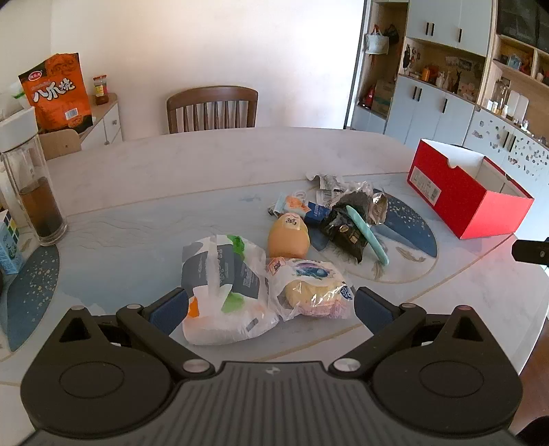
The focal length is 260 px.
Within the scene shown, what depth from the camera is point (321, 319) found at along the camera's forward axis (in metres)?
0.254

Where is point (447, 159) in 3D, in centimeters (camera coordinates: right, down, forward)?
(33.7, -13.1, 39.7)

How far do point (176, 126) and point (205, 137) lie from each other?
579 millimetres

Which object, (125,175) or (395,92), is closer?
(125,175)

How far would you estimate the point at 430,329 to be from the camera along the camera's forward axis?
0.077m

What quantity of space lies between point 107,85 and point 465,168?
1.446m

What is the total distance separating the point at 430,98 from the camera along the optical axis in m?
1.883

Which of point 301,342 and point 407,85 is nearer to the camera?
point 301,342

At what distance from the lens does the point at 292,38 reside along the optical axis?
1.049m

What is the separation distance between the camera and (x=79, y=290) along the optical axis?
238mm

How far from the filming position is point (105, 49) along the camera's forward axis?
766 millimetres

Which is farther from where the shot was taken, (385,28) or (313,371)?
(385,28)

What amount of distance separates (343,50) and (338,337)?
148.7 cm

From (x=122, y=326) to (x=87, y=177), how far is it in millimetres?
504

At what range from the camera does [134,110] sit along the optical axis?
1026 millimetres

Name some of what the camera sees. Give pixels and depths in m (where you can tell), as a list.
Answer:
- grey pack [223, 284]: 0.230 m
- teal stick [369, 231]: 0.327 m
- small carton [8, 247]
- black wrapper [345, 230]: 0.327 m
- round marble table [223, 154]: 0.534 m
- orange snack bag [57, 92]

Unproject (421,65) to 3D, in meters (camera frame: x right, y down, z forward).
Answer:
(1.655, -1.812, 2.060)

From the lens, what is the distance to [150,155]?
0.511 meters
